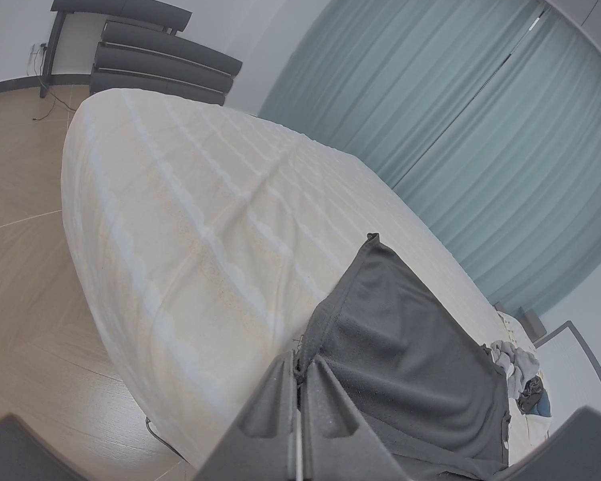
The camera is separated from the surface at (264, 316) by 17.2 centimetres.
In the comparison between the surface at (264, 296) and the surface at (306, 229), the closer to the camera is the surface at (264, 296).
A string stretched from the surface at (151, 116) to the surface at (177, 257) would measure 29.2 centimetres.
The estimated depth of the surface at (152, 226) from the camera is 16.6 centimetres.
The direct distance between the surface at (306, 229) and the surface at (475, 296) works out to 103.1 centimetres.
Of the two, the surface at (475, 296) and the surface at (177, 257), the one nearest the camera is the surface at (177, 257).
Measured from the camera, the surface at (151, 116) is 27.4 centimetres away.
